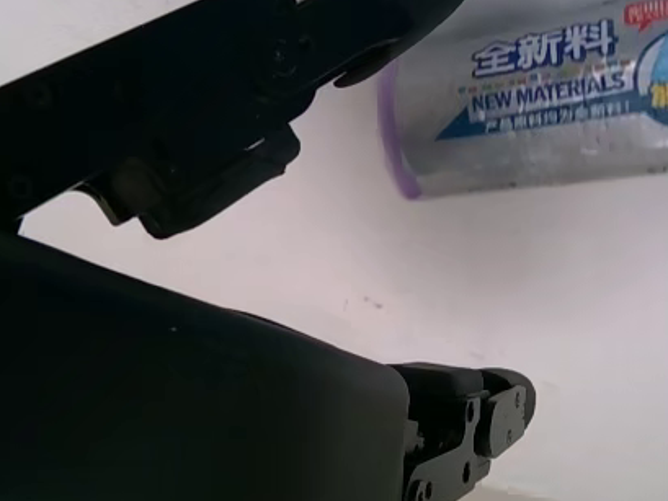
distance camera the spot at pixel (654, 294)
Give it in m. Answer: ~0.263 m
distance camera the spot at pixel (654, 338)
Give it in m. Answer: ~0.286 m
distance camera the spot at pixel (644, 257)
Give it in m. Answer: ~0.247 m
